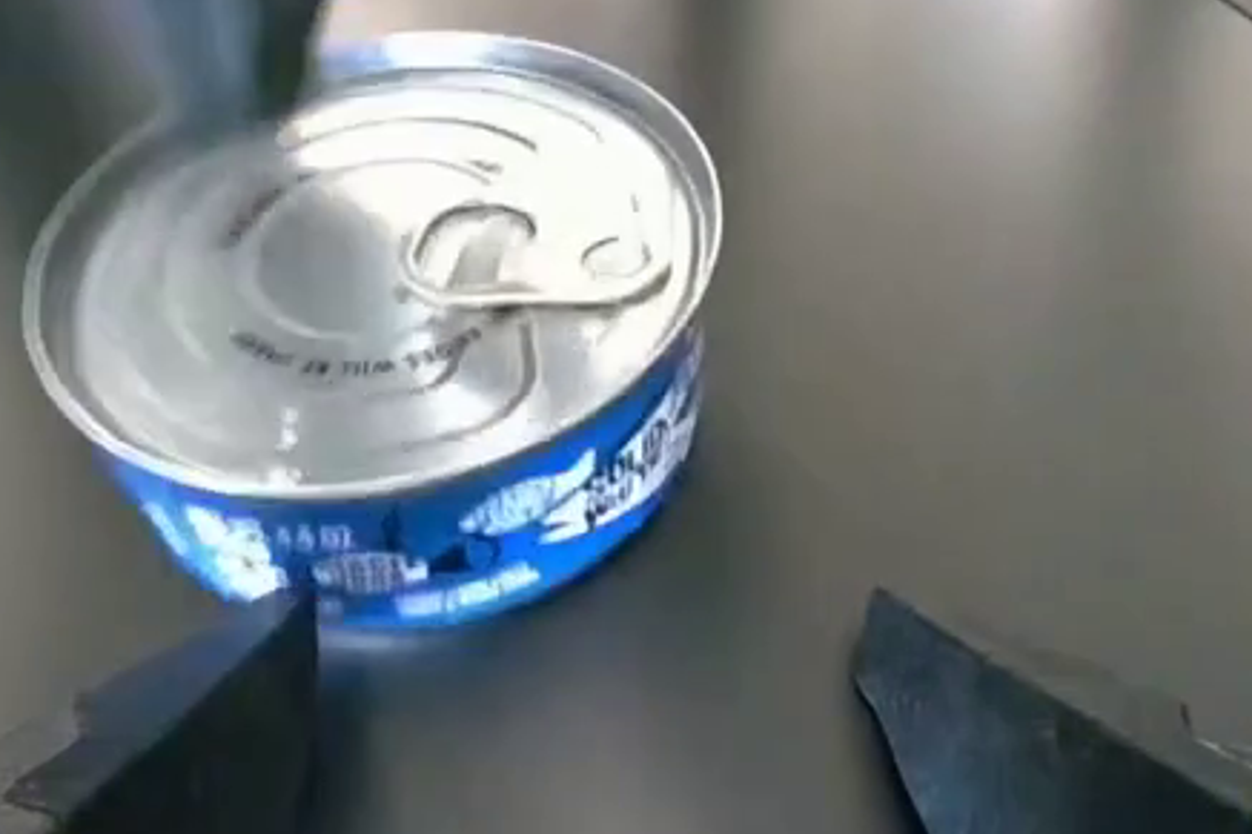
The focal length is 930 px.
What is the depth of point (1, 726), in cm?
11.2
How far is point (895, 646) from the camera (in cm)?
9.9
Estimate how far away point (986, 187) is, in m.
0.153
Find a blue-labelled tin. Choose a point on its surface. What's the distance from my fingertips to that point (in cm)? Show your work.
Where the fingertips would meet: at (598, 624), depth ~ 11.0 cm
Blue-labelled tin: at (365, 339), depth ~ 10.0 cm
Ahead = object depth - fingertip depth = 10.0 - 11.0 = -1.0 cm
Right of the fingertips ~ -2.6 cm
Down from the fingertips ~ -3.2 cm
Distance = sqrt(ahead**2 + right**2 + down**2) = sqrt((-1.0)**2 + (-2.6)**2 + (-3.2)**2) = 4.2 cm
